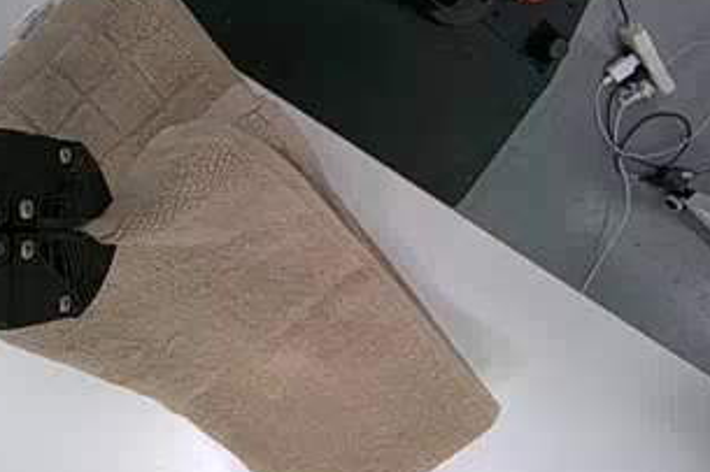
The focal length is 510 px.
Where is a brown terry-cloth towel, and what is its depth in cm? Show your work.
Pixel: (296, 322)
Edge pixels: (94, 373), (320, 172)
Apparent size = sqrt((320 - 94)^2 + (373 - 172)^2) = 302 px
Physical size: about 18.4 cm
Distance = focal length * physical size / apparent size = 510 * 18.4 / 302 = 31.1 cm
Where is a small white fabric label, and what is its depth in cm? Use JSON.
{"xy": [31, 19], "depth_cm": 25.4}
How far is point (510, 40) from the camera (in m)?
0.80
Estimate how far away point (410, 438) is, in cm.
37.9
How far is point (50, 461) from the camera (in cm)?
35.7
